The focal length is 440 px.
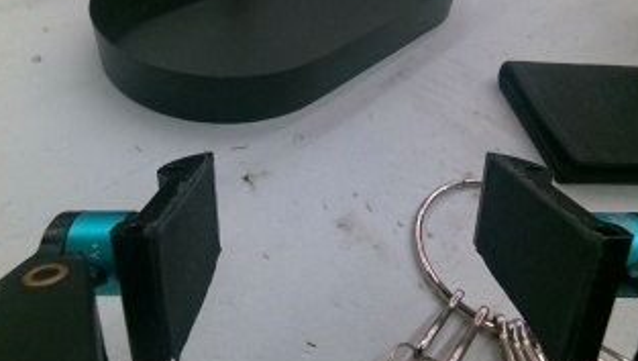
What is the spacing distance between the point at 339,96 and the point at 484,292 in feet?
0.445

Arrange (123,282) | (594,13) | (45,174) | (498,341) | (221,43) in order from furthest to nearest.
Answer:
(594,13) > (221,43) > (45,174) > (498,341) > (123,282)

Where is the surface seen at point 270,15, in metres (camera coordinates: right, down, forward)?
(-0.036, -0.120, 0.318)

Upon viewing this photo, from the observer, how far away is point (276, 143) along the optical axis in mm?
227

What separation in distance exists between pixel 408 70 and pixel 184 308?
0.245 m

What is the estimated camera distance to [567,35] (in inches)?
14.07

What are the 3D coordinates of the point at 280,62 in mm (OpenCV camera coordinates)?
(-25, -75, 279)

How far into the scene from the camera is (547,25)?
366 millimetres

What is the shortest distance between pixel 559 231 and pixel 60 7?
332 mm

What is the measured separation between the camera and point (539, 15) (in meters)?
0.377

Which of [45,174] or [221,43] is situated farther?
[221,43]

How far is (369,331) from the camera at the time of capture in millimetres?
164

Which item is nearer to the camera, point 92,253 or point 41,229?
point 92,253

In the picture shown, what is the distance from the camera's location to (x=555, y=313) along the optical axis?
0.080 m

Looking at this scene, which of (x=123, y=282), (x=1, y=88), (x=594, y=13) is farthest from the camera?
(x=594, y=13)

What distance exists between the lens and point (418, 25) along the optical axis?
1.021 ft

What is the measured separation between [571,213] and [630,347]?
5.32 inches

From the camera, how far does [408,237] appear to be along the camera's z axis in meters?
0.197

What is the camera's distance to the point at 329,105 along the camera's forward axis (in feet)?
0.836

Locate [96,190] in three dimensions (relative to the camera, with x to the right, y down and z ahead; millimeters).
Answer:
(-98, 4, 192)

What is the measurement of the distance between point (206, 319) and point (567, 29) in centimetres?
36.5

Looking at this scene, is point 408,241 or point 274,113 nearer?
point 408,241

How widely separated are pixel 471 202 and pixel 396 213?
1.58 inches
